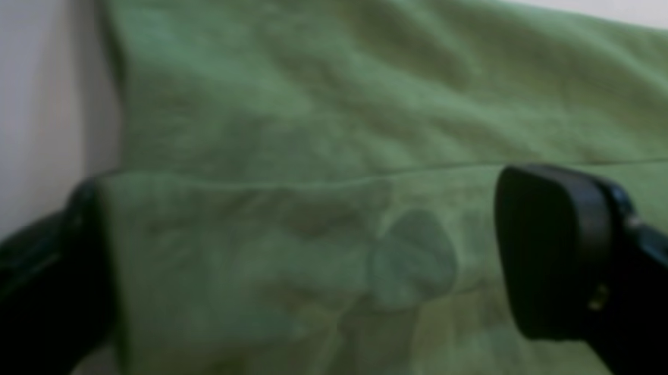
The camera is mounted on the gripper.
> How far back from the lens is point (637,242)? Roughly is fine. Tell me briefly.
Seen from the camera, point (637,242) lies at a depth of 62mm.
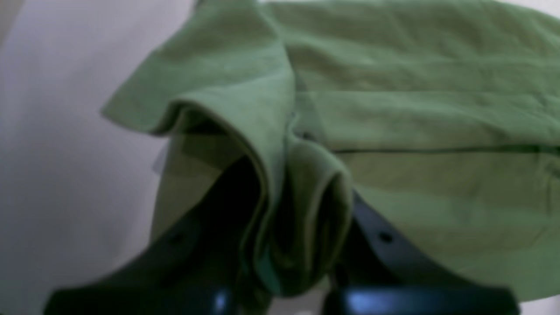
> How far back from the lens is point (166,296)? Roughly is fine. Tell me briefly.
Seen from the camera, point (166,296) lies at a depth of 39mm.
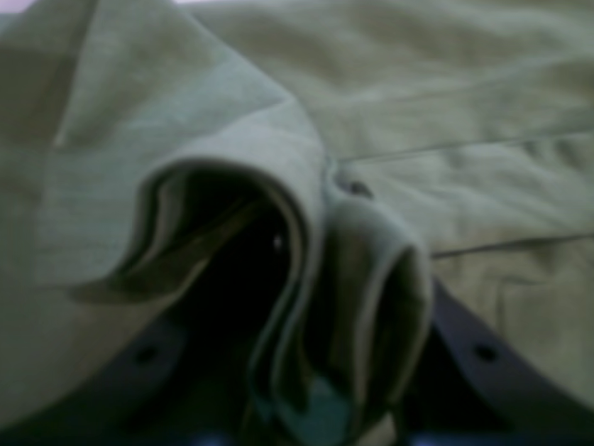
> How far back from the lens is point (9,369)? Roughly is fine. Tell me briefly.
Seen from the camera, point (9,369) lies at a depth of 126mm.
